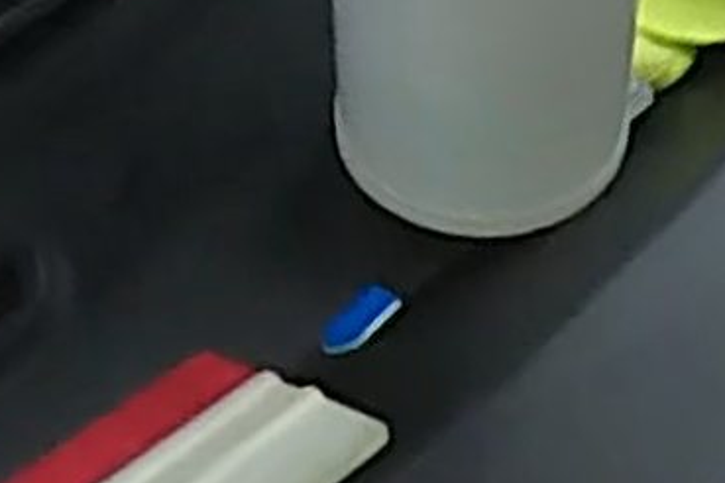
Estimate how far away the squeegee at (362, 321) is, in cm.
42.1
